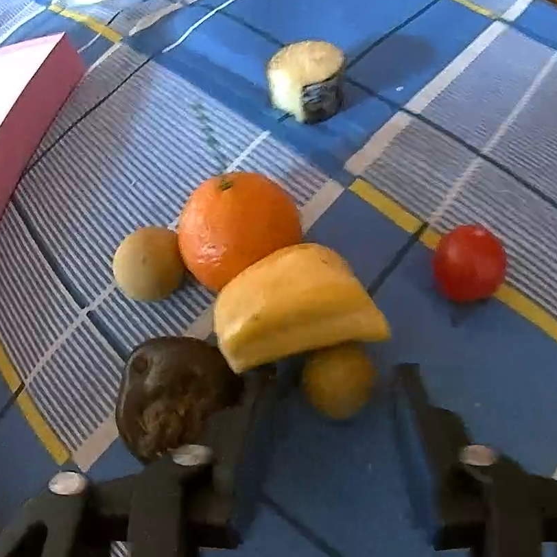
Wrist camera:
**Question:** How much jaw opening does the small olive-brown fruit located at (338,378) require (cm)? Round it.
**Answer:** 2

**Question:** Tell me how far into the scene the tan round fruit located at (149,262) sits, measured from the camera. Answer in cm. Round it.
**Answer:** 13

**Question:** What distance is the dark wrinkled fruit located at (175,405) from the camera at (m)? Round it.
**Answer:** 0.11

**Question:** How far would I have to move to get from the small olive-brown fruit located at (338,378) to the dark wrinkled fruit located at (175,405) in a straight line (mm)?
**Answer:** 48

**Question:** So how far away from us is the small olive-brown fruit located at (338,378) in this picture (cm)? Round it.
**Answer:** 11

